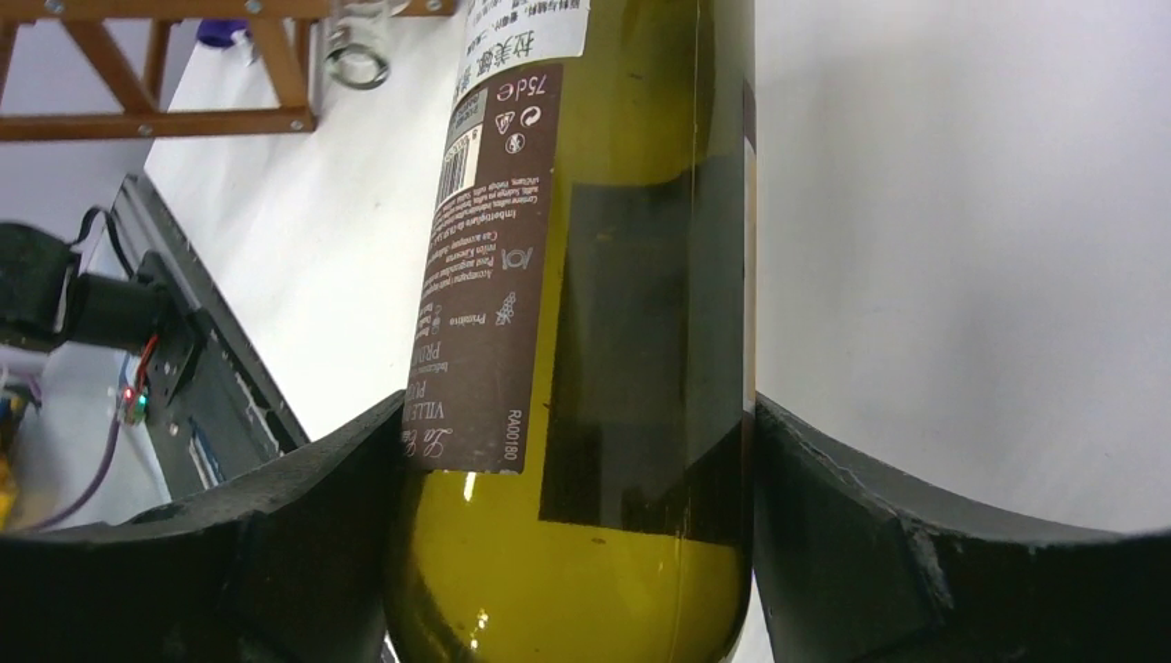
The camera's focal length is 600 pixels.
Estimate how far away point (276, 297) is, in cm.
43.4
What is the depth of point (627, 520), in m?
0.094
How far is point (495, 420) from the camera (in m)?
0.098
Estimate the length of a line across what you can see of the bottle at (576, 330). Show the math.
True span ≈ 6.4 cm
Endpoints: (417, 328), (750, 334)
Span in the image = √((750 - 417)² + (334 - 328)²) = 333 px
